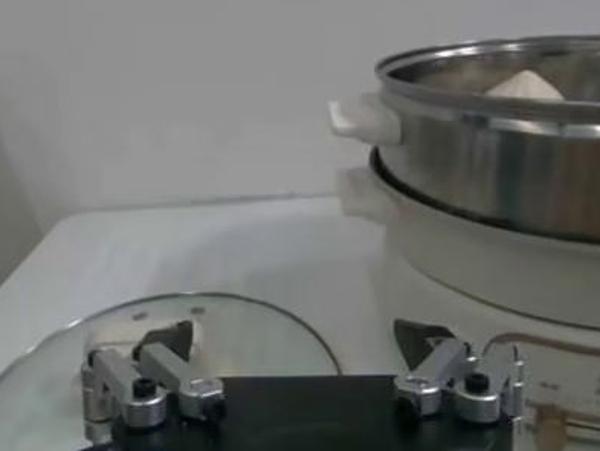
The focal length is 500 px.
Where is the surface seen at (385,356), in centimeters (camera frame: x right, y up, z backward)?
(6.9, -10.7, -41.6)

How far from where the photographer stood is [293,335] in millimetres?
438

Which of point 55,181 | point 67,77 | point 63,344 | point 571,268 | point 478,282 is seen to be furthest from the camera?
point 55,181

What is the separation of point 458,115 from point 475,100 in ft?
0.04

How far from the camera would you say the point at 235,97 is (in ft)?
2.15

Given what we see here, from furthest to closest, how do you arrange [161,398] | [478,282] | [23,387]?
1. [23,387]
2. [478,282]
3. [161,398]

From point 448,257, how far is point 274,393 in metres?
0.19

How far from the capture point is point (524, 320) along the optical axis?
0.31 meters

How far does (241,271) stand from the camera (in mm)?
548

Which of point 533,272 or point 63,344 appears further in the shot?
point 63,344

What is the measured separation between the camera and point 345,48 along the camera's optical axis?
2.090 ft

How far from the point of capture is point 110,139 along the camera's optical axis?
67.0 centimetres

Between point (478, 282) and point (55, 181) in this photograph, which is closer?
point (478, 282)

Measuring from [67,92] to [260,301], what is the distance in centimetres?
39.9

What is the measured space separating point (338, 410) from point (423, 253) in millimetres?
203

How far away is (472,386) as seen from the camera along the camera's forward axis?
167 mm

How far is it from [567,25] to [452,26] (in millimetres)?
142

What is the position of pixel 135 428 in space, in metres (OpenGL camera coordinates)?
(-0.051, -0.063, -0.153)

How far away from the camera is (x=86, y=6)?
0.60m

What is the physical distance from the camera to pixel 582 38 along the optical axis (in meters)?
0.46

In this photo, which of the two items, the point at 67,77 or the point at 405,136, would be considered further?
the point at 67,77

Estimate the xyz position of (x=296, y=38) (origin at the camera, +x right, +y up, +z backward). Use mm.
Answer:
(-5, 236, -629)

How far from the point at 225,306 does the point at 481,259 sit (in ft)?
0.83
